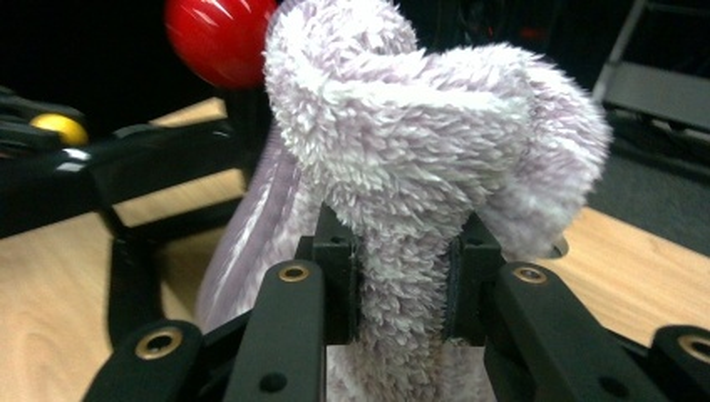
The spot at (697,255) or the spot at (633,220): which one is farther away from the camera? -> It's the spot at (633,220).
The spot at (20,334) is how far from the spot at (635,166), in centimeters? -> Somewhere around 185.9 cm.
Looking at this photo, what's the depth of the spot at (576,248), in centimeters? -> That's 36.4 cm.
